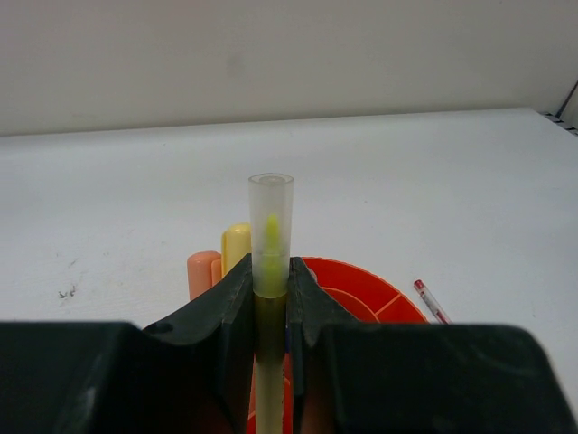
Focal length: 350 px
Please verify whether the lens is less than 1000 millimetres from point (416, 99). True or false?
true

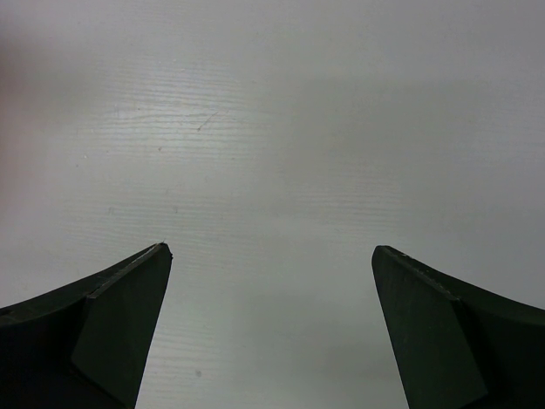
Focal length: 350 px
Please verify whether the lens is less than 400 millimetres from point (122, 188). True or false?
true

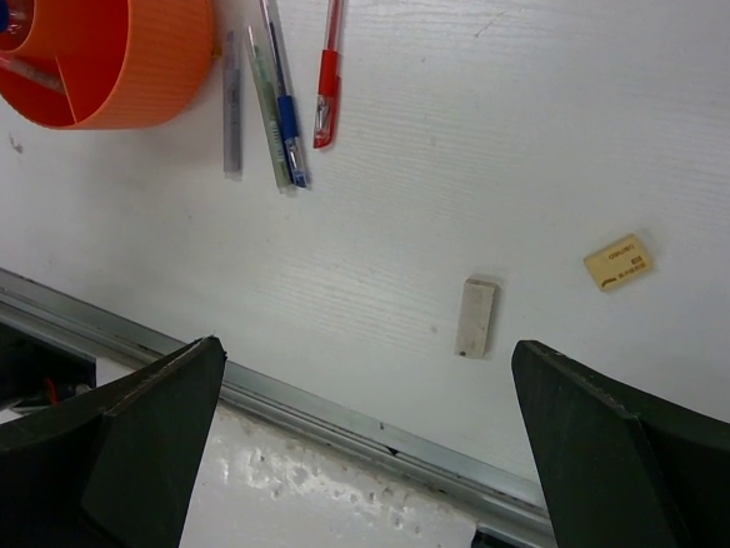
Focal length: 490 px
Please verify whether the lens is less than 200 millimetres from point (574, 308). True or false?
false

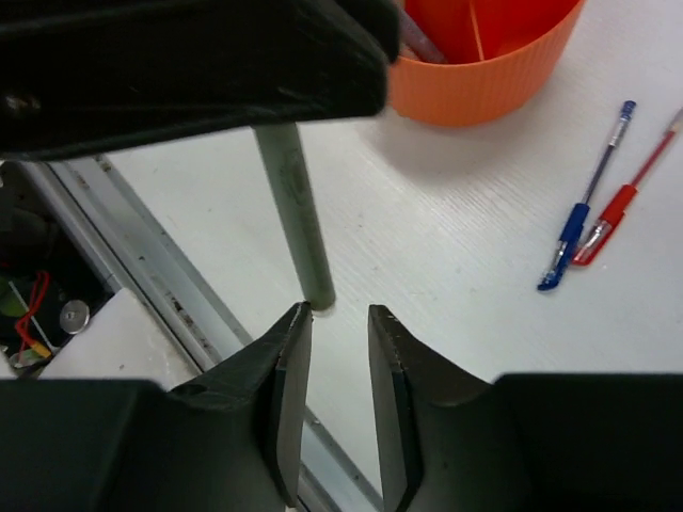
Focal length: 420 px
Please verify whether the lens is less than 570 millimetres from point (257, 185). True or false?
true

